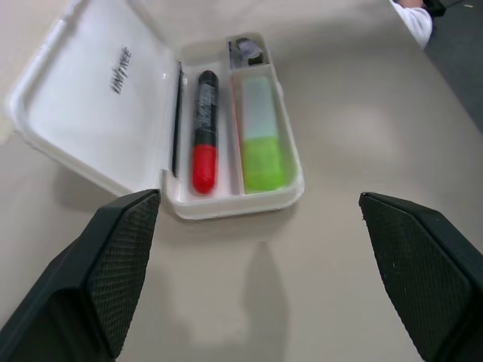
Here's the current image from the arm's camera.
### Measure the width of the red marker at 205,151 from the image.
15 millimetres

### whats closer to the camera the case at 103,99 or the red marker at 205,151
the case

